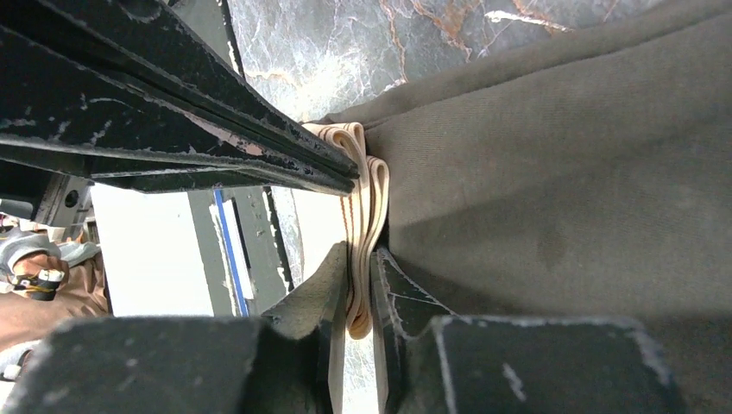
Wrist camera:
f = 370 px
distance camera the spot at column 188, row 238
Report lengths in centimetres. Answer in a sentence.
The distance from the camera to the spot at column 188, row 238 is 31.6cm.
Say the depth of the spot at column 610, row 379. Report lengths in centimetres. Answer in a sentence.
The spot at column 610, row 379 is at a depth of 3.1cm.
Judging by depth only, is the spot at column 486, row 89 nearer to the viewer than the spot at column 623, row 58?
no
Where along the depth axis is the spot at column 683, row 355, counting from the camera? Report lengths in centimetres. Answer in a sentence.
From the look of it, the spot at column 683, row 355 is 8.8cm from the camera.
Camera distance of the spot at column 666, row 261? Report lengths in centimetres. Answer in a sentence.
Along the camera's viewing axis, the spot at column 666, row 261 is 8.7cm out.
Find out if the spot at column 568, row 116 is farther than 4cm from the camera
yes
